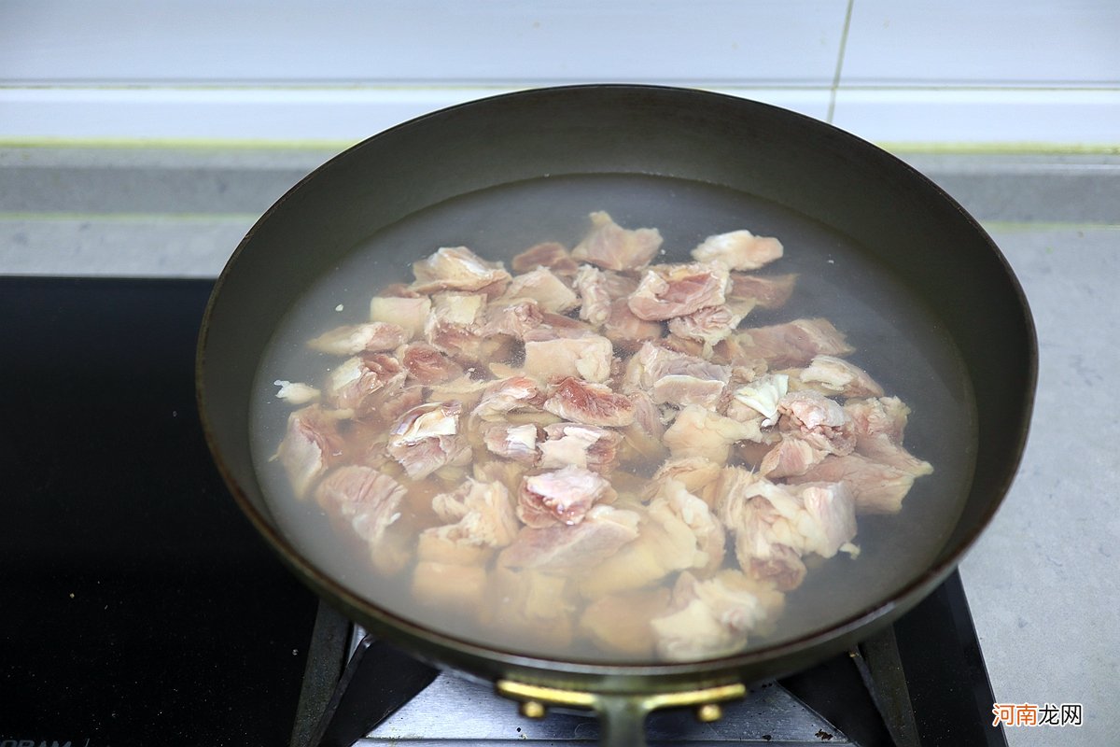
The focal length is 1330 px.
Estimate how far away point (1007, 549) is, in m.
0.58
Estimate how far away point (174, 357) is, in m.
0.65
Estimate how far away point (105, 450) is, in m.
0.61
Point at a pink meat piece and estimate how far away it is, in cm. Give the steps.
Pixel: (572, 542)
Endpoints: (497, 563), (638, 523)
Apparent size = √((638 - 497)² + (563 - 523)²) = 147 px
Physical size ≈ 5.2 cm
Distance = focal length · physical size / apparent size = 1330 · 5.2 / 147 = 47.0 cm
